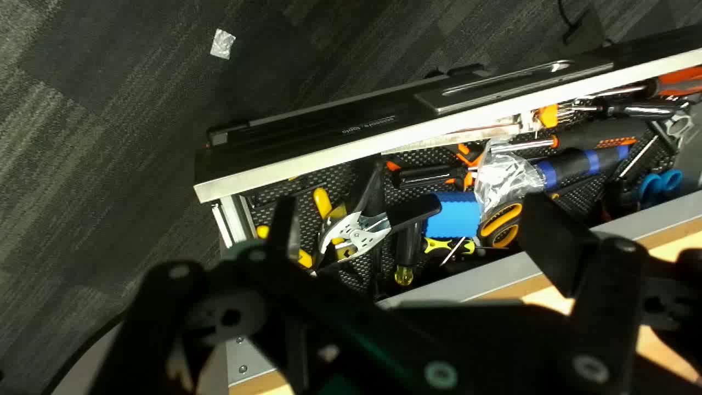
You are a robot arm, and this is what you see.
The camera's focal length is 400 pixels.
Input: Work out how far point <309, 27> is from the camera's viewpoint. (in metres)
Output: 1.27
Input: Which one is closer up, point <74, 163> or point <74, 286>?
Output: point <74, 163>
Input: depth from camera for point <267, 68>
(in metres)
Output: 1.30
